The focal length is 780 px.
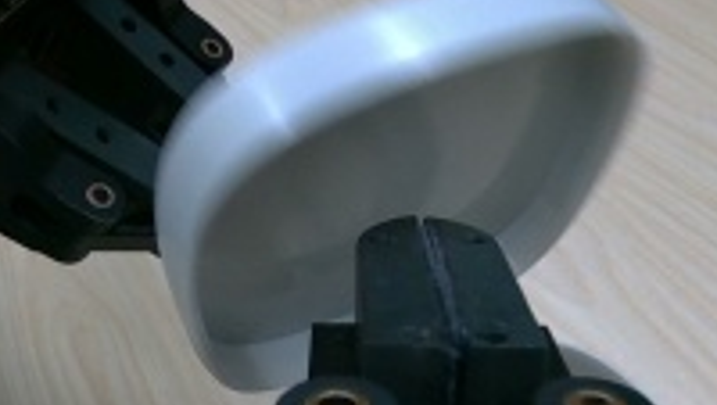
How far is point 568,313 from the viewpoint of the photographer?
286 mm

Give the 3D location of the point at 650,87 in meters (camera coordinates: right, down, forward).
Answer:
(0.143, -0.056, 0.385)

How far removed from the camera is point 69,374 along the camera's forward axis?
270 millimetres

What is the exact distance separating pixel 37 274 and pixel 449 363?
10.36 inches

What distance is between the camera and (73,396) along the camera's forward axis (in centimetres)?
26.4

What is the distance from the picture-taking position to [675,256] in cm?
30.5

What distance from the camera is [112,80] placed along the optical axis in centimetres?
16.1

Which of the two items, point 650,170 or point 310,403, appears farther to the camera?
point 650,170

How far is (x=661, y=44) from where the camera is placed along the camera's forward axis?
0.41 meters

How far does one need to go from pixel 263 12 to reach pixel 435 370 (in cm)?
38.5

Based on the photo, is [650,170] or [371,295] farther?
[650,170]

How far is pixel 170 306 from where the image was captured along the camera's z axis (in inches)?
11.44

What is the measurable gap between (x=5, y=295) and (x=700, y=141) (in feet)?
0.99

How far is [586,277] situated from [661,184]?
67mm

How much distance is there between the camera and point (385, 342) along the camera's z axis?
0.259ft

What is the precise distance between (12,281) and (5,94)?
189 mm

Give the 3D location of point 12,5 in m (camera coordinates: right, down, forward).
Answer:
(-0.062, -0.035, 0.140)

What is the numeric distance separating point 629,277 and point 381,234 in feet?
0.69

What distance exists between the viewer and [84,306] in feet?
0.96

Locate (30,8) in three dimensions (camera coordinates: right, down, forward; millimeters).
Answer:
(-61, -36, 146)
